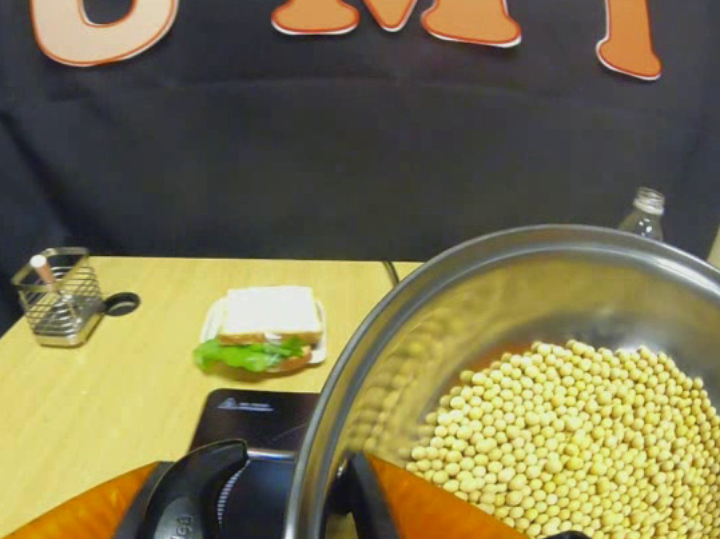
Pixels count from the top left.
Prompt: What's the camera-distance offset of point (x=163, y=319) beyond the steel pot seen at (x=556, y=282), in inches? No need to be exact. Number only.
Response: 11

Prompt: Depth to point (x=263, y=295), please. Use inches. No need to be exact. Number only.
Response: 19

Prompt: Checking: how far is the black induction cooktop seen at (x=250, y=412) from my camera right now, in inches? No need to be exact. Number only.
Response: 13

